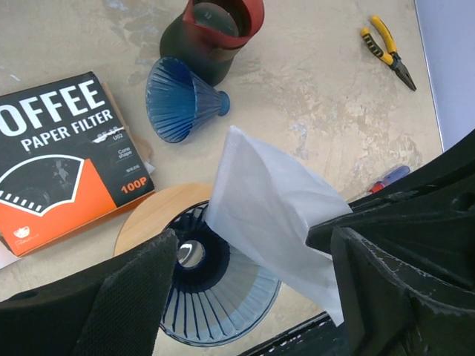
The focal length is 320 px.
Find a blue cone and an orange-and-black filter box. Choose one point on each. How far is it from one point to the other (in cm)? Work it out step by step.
Blue cone: pixel (185, 103), depth ≈ 40.1 cm
Orange-and-black filter box: pixel (50, 162), depth ≈ 29.1 cm
Offset in the image plane ≈ 12.4 cm
Depth offset = 40.1 - 29.1 = 11.0 cm
Distance = √(offset in the image plane² + depth offset²) = √(12.4² + 11.0²) = 16.6 cm
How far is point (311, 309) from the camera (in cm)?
47.9
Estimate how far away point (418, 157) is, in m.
0.625
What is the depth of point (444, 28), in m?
0.668
